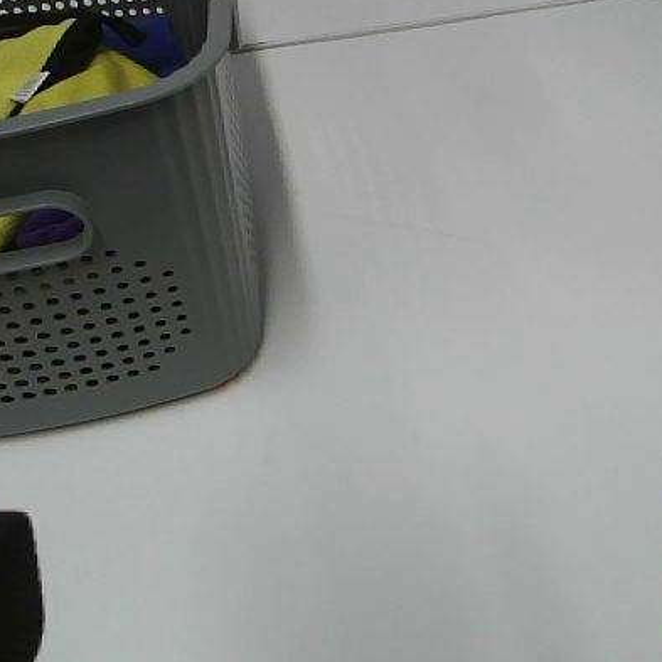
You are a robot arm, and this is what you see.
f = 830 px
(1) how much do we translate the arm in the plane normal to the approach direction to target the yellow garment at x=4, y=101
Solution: Left by 0.185 meters and up by 0.035 meters
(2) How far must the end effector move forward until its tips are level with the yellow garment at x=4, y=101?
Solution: 0.368 meters
